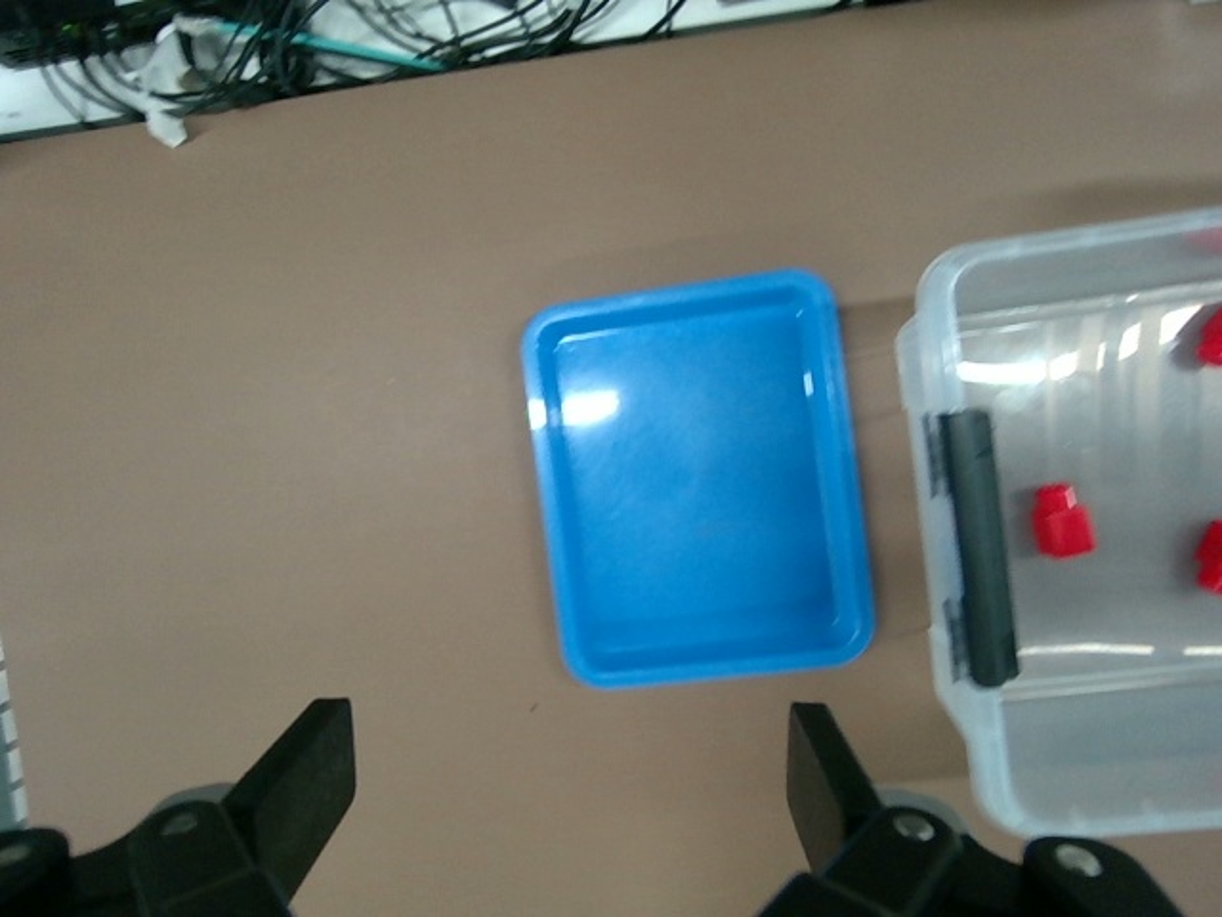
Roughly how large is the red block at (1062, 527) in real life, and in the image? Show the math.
Actual size ≈ 5.9 cm
Opposite edges: (1052, 484), (1070, 556)
Size in pixels = √((1070 − 1052)² + (556 − 484)²) = 74 px
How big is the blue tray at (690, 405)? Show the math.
Actual size ≈ 33.0 cm
Opposite edges: (673, 289), (722, 676)
Size in pixels = √((722 − 673)² + (676 − 289)²) = 390 px
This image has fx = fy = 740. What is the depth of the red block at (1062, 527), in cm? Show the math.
Distance = focal length × actual size / size in pixels = 740 × 5.9 / 74 = 59.0 cm
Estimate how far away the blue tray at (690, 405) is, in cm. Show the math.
Distance = focal length × actual size / size in pixels = 740 × 33.0 / 390 = 62.6 cm
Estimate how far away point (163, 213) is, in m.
0.688
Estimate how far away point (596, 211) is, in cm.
65.0
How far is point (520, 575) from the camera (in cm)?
67.1
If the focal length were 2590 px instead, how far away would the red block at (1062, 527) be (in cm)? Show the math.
Distance = focal length × actual size / size in pixels = 2590 × 5.9 / 74 = 206.5 cm
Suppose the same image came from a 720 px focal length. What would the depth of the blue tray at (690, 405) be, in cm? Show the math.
Distance = focal length × actual size / size in pixels = 720 × 33.0 / 390 = 60.9 cm
